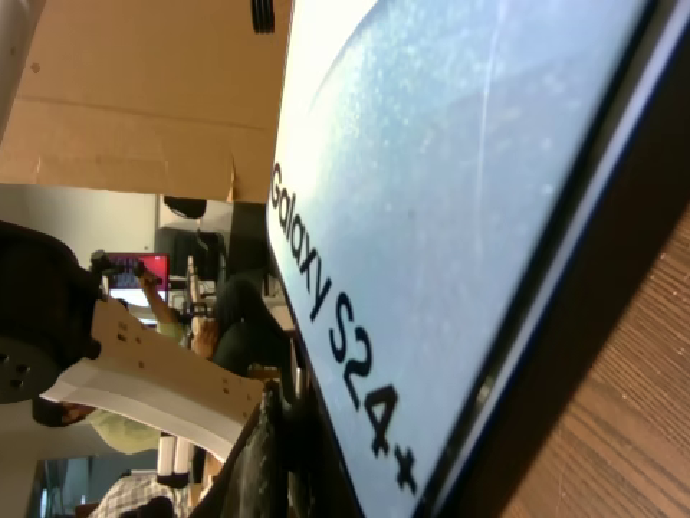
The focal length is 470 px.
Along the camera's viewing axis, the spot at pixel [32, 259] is 26.4cm out.
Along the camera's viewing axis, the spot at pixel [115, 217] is 330.9cm out.
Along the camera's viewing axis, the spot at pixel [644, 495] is 25.9cm out.
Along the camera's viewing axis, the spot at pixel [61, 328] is 25.8cm out.
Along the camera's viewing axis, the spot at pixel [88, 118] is 76.5cm out.
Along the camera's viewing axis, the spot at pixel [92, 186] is 80.3cm out.
